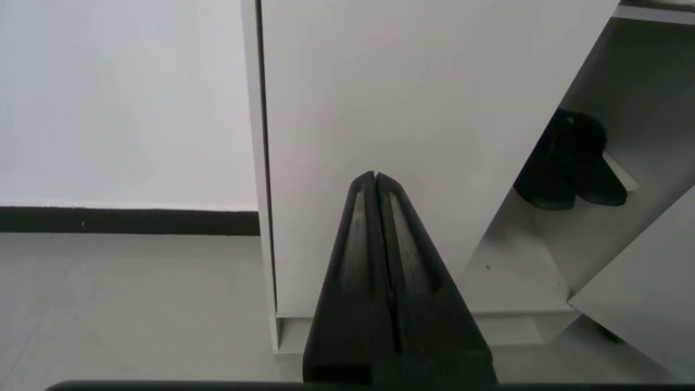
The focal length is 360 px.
Operator: depth from camera for pixel (605, 270)
Answer in inches. Tell me briefly.
Robot: Maybe 19.2 inches.
Operator: Estimate the distance from the camera to pixel (471, 293). Answer in inches. Tell me briefly.
Robot: It's roughly 21.8 inches from the lens.
Operator: Find the distance between pixel (362, 66) and the camera. Answer in inches. Tell me briefly.
Robot: Depth: 9.2 inches.
Operator: Say which is nearer to the lens: pixel (672, 52) or the floor at (131, 304). Tell me briefly.
Robot: Pixel (672, 52) is closer to the camera.
Operator: Need depth of pixel (618, 316) from the camera. Answer in inches. Tell me briefly.
Robot: Close to 19.7 inches.
Operator: distance from camera to pixel (543, 34)? Answer in inches. Tell me briefly.
Robot: Pixel (543, 34) sits about 9.2 inches away.
Operator: what depth is pixel (79, 33) at
Answer in inches. Tell me briefly.
Robot: Maybe 18.3 inches.
Operator: Estimate how far pixel (471, 293) lies from the floor at (131, 304) in the physical scene. Answer in inches. Tell me briefly.
Robot: Straight line: 22.4 inches.
